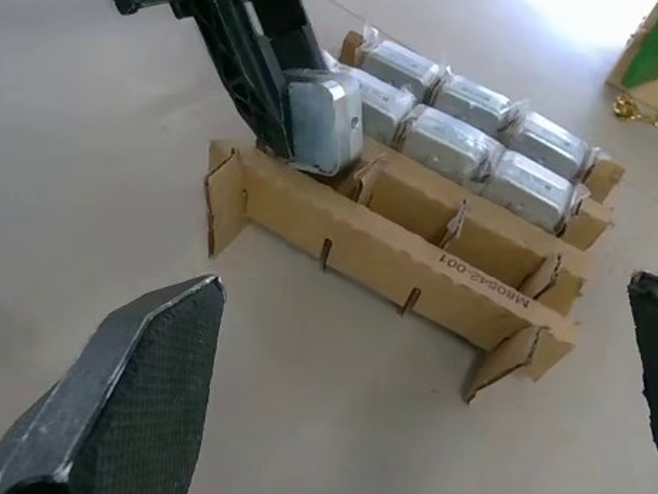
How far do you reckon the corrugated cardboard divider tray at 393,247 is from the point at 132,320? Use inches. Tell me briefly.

I get 7.2 inches.

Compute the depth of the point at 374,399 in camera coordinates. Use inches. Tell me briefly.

I'd estimate 9.6 inches.

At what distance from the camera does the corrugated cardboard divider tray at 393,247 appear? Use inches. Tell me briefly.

About 9.9 inches from the camera.

